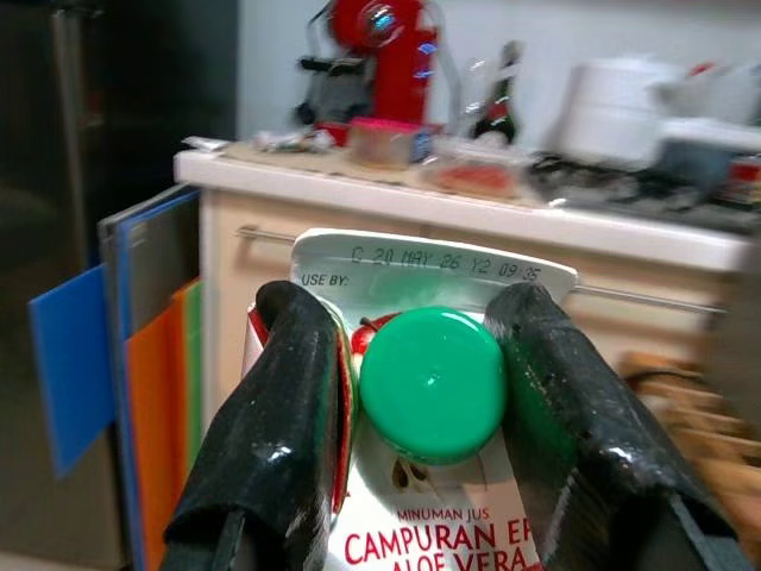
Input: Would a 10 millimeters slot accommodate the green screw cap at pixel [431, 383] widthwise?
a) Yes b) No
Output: b) No
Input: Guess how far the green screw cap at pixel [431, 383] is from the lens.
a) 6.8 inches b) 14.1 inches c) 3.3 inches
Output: c) 3.3 inches
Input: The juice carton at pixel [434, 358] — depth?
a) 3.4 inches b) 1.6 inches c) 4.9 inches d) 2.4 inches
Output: a) 3.4 inches
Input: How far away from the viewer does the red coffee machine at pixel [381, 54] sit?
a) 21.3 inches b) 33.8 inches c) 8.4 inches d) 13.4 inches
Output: b) 33.8 inches
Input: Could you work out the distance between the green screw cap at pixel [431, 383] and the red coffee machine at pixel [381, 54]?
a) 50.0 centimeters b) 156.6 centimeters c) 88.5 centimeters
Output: c) 88.5 centimeters
